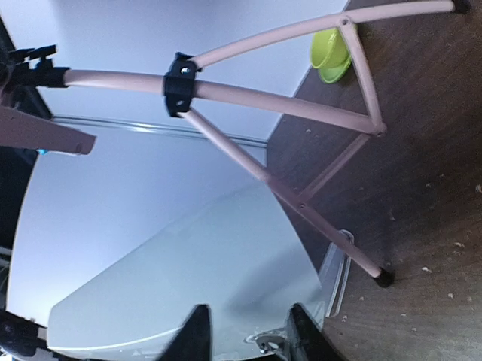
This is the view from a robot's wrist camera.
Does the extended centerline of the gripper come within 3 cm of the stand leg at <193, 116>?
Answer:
No.
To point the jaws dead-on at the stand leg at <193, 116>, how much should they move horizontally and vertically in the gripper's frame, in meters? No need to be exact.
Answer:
left: 0.05 / up: 0.05
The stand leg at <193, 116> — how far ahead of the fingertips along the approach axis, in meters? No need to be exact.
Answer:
0.17
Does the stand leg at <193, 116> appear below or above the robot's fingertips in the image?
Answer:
Above.
